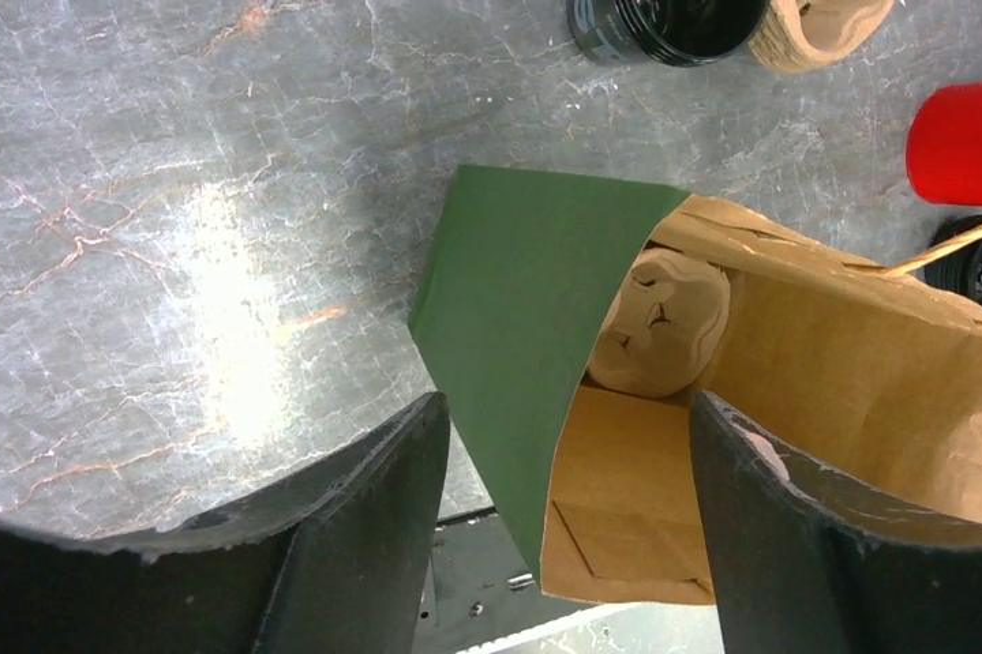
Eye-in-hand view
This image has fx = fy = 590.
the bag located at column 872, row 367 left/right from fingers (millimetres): right: 164
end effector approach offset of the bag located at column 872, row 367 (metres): 0.104
